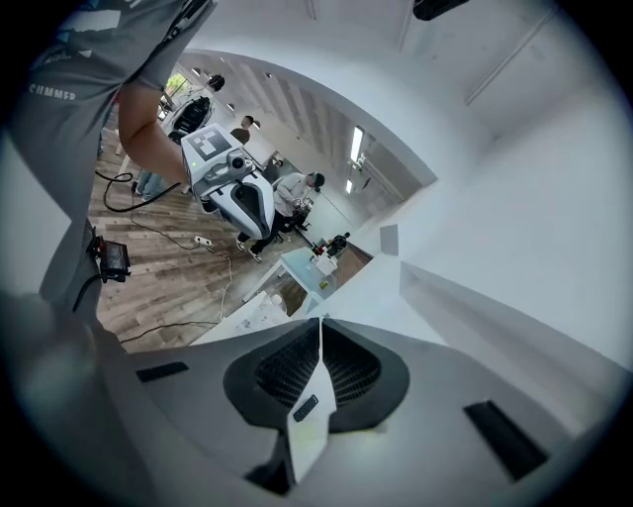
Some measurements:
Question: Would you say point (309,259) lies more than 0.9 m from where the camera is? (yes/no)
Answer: Yes.

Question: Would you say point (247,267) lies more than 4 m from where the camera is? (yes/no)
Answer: No.

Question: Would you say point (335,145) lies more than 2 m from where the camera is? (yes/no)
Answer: Yes.

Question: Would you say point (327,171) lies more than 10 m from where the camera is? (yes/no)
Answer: No.

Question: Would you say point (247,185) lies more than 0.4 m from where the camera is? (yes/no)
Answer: No.

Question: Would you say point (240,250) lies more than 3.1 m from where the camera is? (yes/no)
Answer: No.

